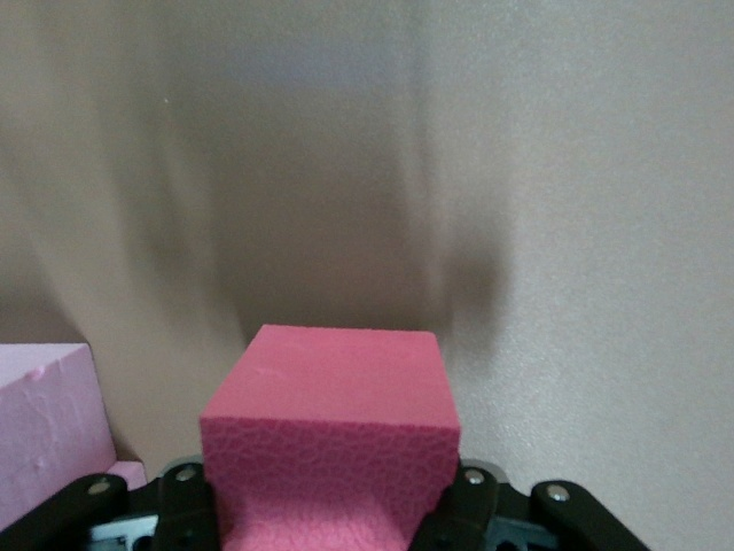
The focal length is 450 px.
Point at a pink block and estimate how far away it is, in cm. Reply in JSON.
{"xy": [329, 427], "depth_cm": 10.3}
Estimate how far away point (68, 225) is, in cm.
17.8
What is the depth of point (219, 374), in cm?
18.6
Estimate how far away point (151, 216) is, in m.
0.172
